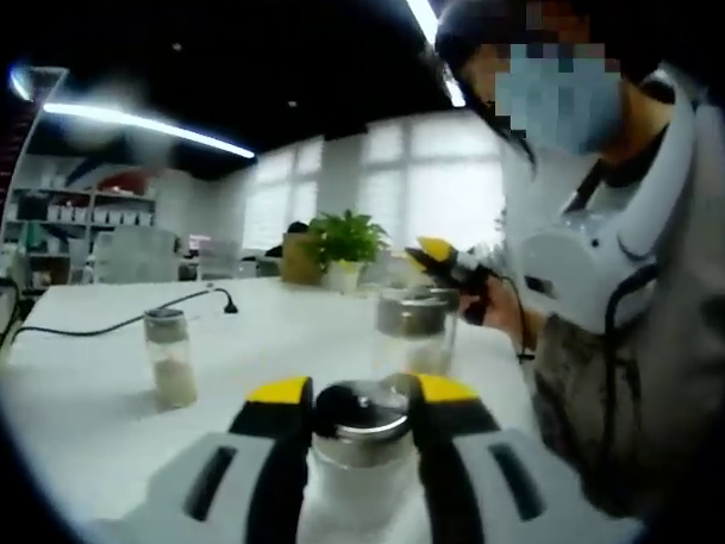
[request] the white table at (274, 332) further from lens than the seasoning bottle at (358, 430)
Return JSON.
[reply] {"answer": true}
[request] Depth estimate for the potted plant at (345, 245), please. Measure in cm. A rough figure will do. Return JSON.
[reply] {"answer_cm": 110}
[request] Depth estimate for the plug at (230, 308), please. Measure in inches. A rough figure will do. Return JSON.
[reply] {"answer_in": 21}
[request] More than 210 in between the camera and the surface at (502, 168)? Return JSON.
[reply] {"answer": false}
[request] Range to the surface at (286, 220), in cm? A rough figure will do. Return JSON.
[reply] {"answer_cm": 366}
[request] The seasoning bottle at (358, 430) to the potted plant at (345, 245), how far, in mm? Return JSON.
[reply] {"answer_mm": 1036}
